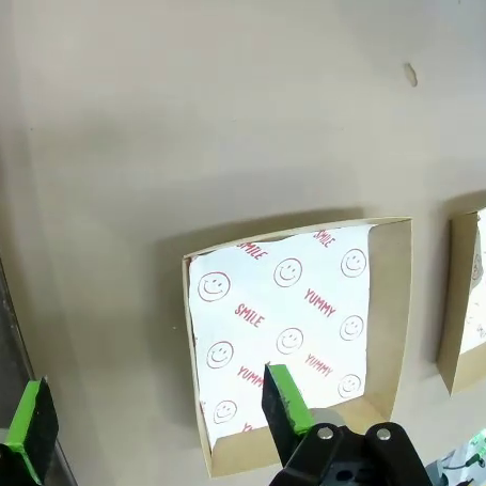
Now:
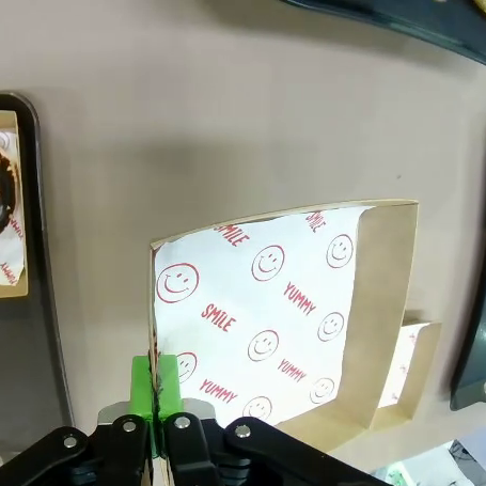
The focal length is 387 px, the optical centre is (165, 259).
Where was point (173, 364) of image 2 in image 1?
moved
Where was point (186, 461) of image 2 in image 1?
on the gripper
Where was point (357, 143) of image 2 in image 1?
out of view
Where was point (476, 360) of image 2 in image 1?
out of view
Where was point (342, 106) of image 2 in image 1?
out of view
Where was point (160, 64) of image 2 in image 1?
out of view
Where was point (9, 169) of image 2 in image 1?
out of view
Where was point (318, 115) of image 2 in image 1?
out of view
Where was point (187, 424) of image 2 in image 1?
on the gripper
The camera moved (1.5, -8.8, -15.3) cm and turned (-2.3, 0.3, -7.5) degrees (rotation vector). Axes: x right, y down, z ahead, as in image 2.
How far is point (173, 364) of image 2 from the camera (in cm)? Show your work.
In image 1: it moved, so can't triangulate
Estimated depth ~ 13.4 cm
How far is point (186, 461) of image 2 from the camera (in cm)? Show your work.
In image 1: it moves with the camera, so can't triangulate
Estimated depth ~ 8.6 cm
